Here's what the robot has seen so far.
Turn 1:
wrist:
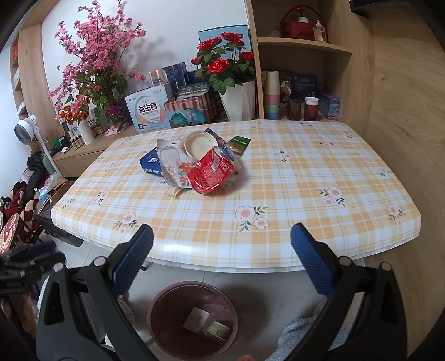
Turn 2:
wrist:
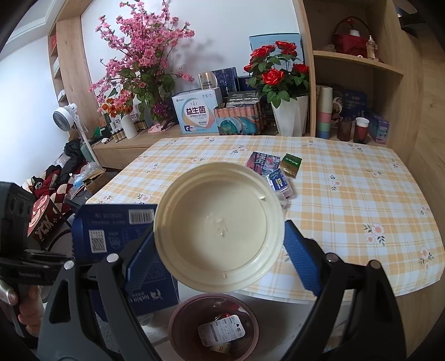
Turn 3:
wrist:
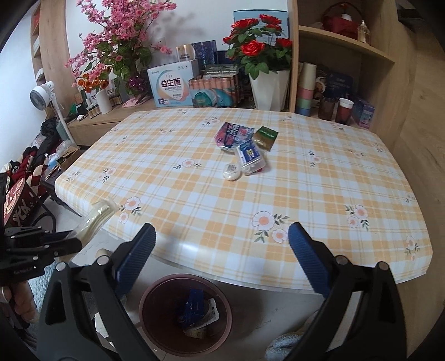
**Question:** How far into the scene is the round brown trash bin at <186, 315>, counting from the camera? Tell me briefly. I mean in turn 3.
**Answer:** 43.9 centimetres or so.

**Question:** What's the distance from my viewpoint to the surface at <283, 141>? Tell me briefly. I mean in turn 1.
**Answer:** That's 52.8 centimetres.

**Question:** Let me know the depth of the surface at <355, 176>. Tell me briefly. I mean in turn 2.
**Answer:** The surface at <355, 176> sits about 39.6 centimetres away.

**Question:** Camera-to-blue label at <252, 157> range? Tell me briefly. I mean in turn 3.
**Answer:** Roughly 35.0 centimetres.

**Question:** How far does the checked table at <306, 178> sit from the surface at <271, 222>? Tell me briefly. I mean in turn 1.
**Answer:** It comes to 16.0 centimetres.

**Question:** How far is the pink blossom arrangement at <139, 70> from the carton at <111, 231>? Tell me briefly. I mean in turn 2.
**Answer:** 115.4 centimetres or so.

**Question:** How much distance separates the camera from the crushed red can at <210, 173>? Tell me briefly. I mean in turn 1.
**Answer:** I'd estimate 36.8 centimetres.

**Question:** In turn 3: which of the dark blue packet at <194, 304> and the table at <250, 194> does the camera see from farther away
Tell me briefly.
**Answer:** Farther: the dark blue packet

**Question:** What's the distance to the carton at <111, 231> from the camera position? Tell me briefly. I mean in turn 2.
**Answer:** Around 16.8 centimetres.

